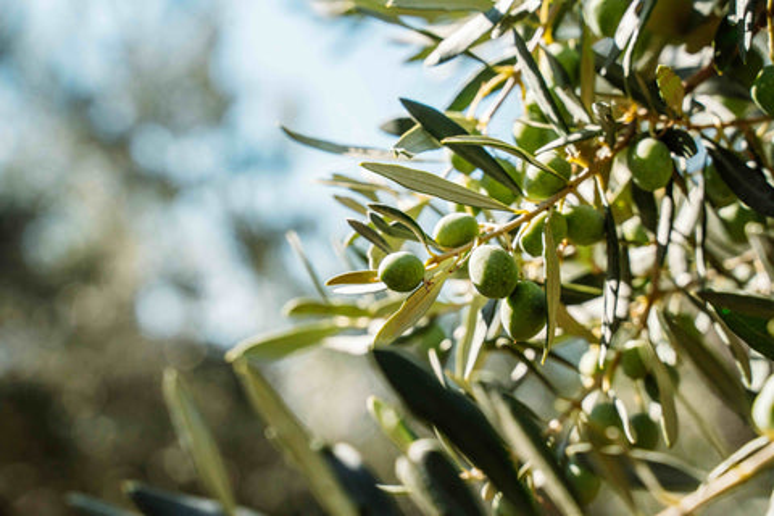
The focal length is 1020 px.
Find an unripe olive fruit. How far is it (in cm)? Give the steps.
Location: (524, 312)
Opposite edges: (516, 339), (531, 282)
Span in the image = sqrt((531 - 516)^2 + (339 - 282)^2) = 59 px
Real span: about 2.0 cm
Distance from the camera = focal length * real span / span in the image = 1020 * 2.0 / 59 = 34.6 cm
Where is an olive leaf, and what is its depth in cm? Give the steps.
Location: (434, 186)
Opposite edges: (362, 163), (510, 210)
Span in the image = sqrt((510 - 362)^2 + (210 - 163)^2) = 155 px
Real span: about 5.4 cm
Distance from the camera = focal length * real span / span in the image = 1020 * 5.4 / 155 = 35.5 cm
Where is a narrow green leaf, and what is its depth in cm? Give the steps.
Location: (550, 282)
Opposite edges: (544, 362), (550, 210)
Span in the image = sqrt((550 - 544)^2 + (362 - 210)^2) = 152 px
Real span: about 5.1 cm
Distance from the camera = focal length * real span / span in the image = 1020 * 5.1 / 152 = 34.2 cm
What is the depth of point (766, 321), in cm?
34.7
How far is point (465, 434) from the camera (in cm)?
34.7
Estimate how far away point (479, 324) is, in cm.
38.9
